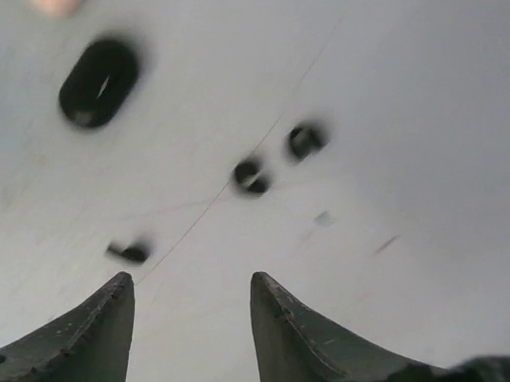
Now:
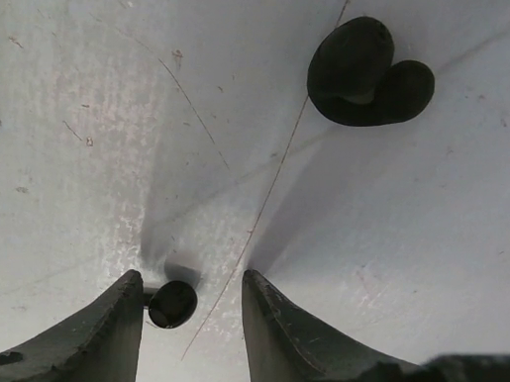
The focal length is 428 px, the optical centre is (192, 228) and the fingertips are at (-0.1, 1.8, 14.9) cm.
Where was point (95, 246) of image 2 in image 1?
[111, 213]
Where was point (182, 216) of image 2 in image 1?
[160, 212]
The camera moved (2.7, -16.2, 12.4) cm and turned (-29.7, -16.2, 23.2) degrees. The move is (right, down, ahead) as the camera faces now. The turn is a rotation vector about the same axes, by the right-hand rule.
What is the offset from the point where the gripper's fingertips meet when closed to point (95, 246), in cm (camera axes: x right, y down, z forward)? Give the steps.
Match in image 1: (111, 213)
Lens distortion: small
With the camera's turn undone = (111, 213) rotated by (29.7, 16.2, -23.2) degrees = (180, -14)
Shift in y = -14 - 246 = -260 px
Pixels from centre = -14 - 228 = -242 px
Depth = (focal length * move down - pixels from centre * move ahead) / shift = (428 * (-16.2) - (-242) * 12.4) / (-260) = (-6933.6 - (-3000.8)) / (-260) = -3932.8 / (-260) = 15.1 cm
Right of the camera = (x - centre x) * depth / focal length = (95 - 192) * 15.1 / 428 = -3.4 cm
Down from the camera = (y - centre y) * depth / focal length = (246 - 228) * 15.1 / 428 = 0.6 cm
Offset = (right, down, depth) - fingertips = (-3.4, 0.6, 15.1) - (-0.1, 1.8, 14.9) = (-3.3, -1.2, 0.2) cm
If I closed now, would that point be between the fingertips? maybe
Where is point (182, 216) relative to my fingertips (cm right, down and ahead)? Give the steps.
Match in image 1: (160, 212)
Lens distortion: small
With the camera's turn undone = (160, 212) rotated by (29.7, 16.2, -23.2) degrees = (231, -44)
Shift in y = -44 - 216 = -260 px
Pixels from centre = -44 - 228 = -272 px
Depth = (focal length * move down - pixels from centre * move ahead) / shift = (428 * (-16.2) - (-272) * 12.4) / (-260) = (-6933.6 - (-3372.8)) / (-260) = -3560.8 / (-260) = 13.7 cm
Right of the camera = (x - centre x) * depth / focal length = (182 - 192) * 13.7 / 428 = -0.3 cm
Down from the camera = (y - centre y) * depth / focal length = (216 - 228) * 13.7 / 428 = -0.4 cm
Offset = (right, down, depth) - fingertips = (-0.3, -0.4, 13.7) - (-0.1, 1.8, 14.9) = (-0.2, -2.2, -1.2) cm
If I closed now, would that point be between the fingertips? no
